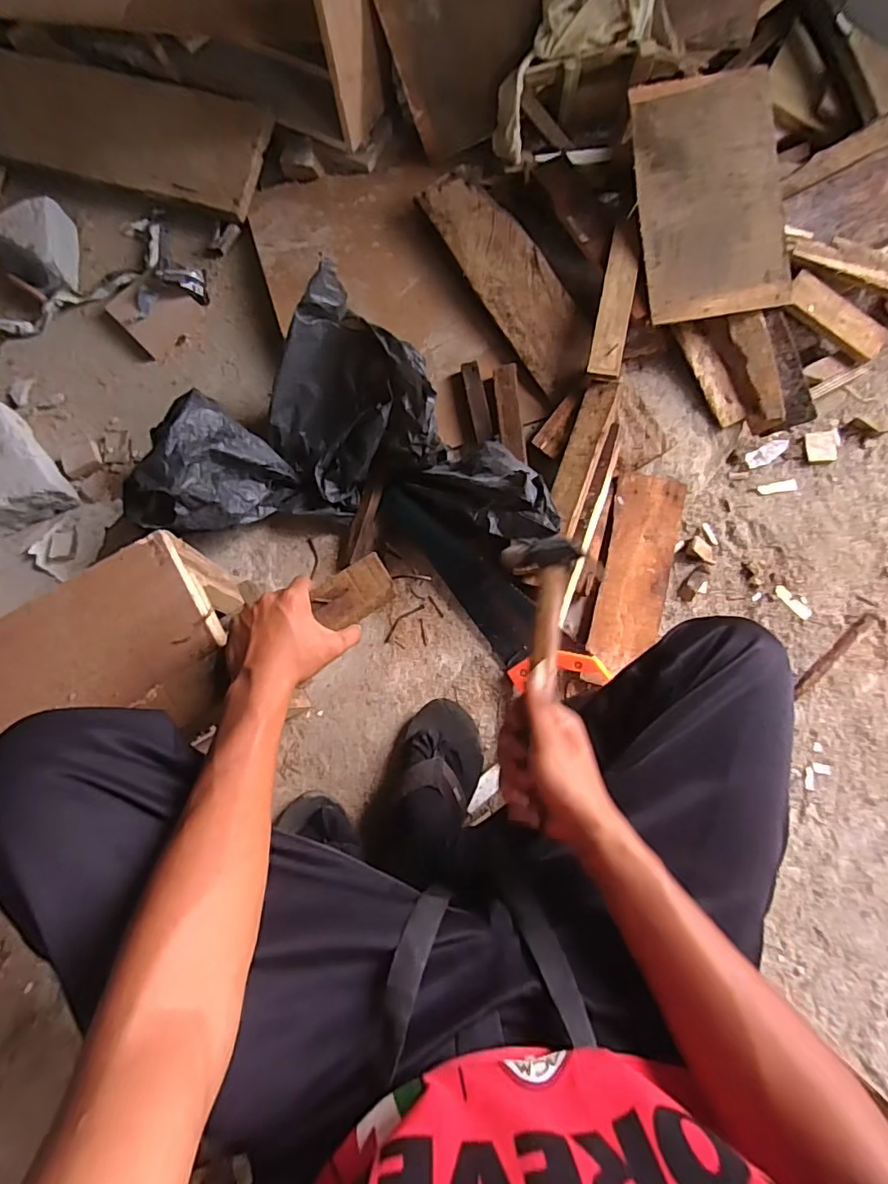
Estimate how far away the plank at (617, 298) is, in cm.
78.2
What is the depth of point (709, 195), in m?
0.767
